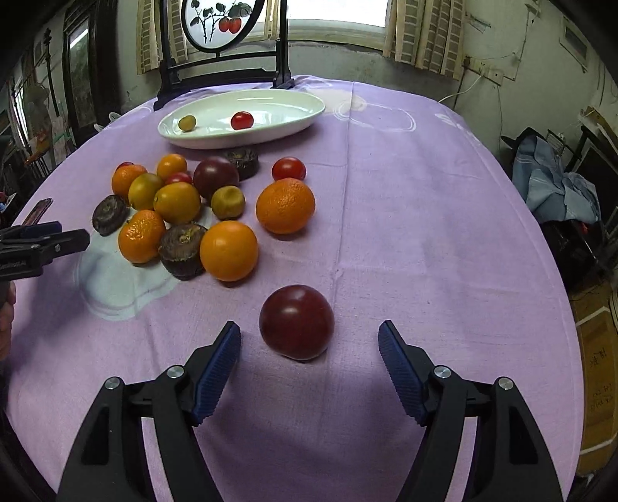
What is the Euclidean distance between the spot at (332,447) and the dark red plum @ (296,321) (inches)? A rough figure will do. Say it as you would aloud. three inches
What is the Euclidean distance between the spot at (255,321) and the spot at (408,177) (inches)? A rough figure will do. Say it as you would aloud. eight inches
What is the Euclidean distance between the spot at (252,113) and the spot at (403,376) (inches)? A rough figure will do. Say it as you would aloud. sixteen inches
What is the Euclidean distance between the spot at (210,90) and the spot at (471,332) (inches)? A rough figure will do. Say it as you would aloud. twenty-eight inches
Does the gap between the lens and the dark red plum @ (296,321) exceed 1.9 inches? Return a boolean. true
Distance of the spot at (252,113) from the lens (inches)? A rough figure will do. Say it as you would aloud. thirteen inches
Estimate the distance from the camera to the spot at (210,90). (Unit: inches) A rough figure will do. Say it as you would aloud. eighteen inches
